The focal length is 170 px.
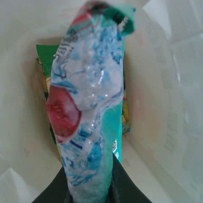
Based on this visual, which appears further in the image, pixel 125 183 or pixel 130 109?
pixel 130 109

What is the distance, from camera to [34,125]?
0.21 m

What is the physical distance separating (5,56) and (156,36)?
0.462 feet

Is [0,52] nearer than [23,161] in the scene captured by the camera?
Yes

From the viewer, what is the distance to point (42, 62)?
217 millimetres

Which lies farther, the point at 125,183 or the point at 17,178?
the point at 17,178

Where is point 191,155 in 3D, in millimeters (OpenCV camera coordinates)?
(79, 47, 149)

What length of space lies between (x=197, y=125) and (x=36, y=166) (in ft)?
0.53

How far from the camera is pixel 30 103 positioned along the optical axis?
0.721 feet

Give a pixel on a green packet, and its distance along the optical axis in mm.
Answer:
(43, 63), 217 mm

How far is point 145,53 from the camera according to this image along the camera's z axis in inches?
7.56

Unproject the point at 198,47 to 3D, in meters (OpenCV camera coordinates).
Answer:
(0.068, -0.038, 0.119)

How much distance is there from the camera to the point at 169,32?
0.14 m

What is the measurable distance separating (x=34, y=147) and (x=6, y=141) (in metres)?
0.05

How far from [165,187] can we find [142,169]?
4.5cm

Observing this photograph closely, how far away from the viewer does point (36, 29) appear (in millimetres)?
164

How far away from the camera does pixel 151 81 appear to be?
200 mm

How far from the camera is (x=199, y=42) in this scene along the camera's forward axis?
0.382 feet

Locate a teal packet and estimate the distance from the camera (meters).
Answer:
[91,110], 0.057 meters
